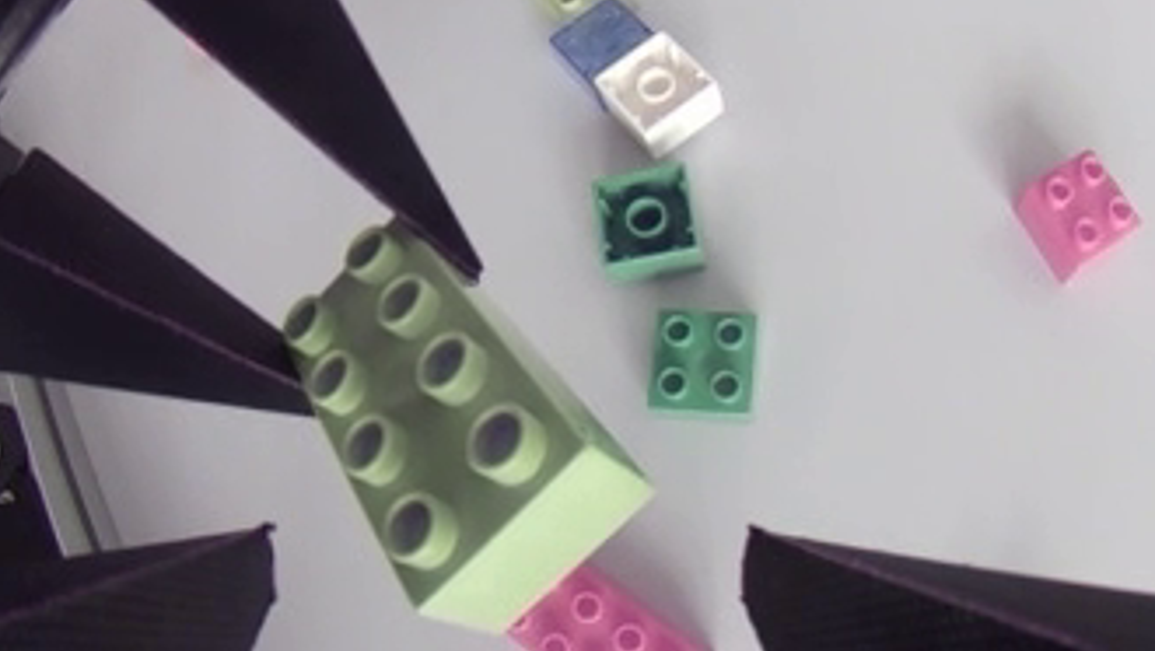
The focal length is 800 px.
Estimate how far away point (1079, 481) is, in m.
0.201
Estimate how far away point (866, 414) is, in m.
0.231
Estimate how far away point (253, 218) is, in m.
0.337
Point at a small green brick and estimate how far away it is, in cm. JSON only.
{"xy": [708, 337], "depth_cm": 23.6}
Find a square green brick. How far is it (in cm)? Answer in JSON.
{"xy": [498, 484], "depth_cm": 9.7}
